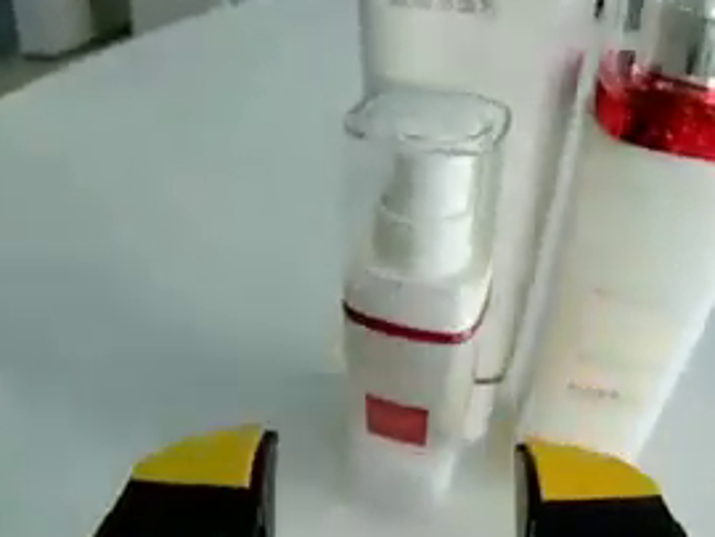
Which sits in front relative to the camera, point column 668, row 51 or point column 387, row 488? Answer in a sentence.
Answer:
Point column 668, row 51 is the nearer one.
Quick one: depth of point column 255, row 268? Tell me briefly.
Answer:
0.258 m from the camera.
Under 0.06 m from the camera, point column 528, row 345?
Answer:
No
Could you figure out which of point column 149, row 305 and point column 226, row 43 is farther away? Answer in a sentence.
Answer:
The farther one is point column 226, row 43.
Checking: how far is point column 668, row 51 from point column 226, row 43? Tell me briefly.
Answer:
Looks like 0.566 m.
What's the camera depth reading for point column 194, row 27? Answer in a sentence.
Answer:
Its depth is about 0.646 m.
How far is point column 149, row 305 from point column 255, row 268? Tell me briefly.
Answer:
About 0.052 m apart.
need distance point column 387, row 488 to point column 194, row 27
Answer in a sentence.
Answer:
They're about 0.653 m apart.
